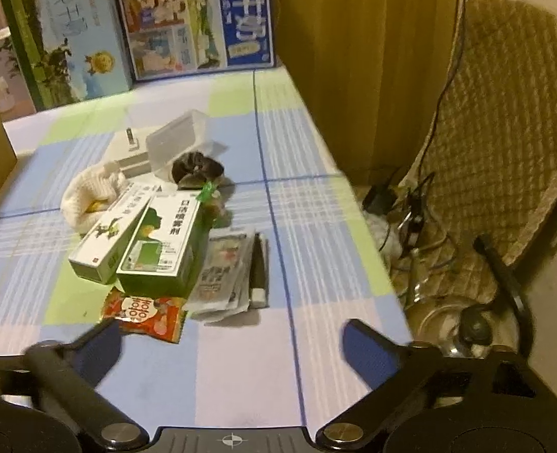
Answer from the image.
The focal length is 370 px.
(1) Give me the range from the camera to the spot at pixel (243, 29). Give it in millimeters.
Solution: About 638 millimeters.
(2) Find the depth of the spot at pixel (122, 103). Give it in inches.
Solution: About 24.5 inches.
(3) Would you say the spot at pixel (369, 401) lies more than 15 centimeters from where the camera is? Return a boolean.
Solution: False
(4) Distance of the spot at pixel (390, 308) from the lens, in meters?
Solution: About 0.307 meters.
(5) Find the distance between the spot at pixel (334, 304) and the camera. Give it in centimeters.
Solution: About 31.2 centimeters.
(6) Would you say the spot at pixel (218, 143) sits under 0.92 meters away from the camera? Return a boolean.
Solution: True
